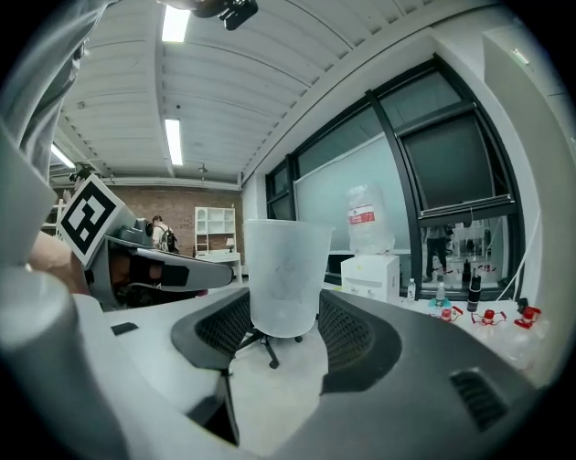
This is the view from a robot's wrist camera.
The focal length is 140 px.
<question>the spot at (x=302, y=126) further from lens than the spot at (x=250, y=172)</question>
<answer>No.</answer>
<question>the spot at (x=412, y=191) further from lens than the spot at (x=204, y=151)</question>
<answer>No.</answer>
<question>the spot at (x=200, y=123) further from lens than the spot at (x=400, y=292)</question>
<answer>Yes.</answer>
